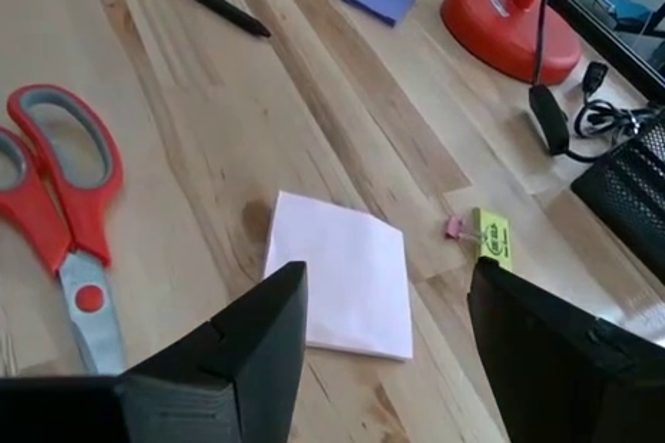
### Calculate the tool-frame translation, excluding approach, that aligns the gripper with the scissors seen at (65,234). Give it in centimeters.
Aligning the claw with the scissors seen at (65,234) in the gripper frame takes 13.3 cm left and 2.8 cm down.

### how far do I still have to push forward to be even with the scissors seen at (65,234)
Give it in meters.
I'd say 0.083 m.

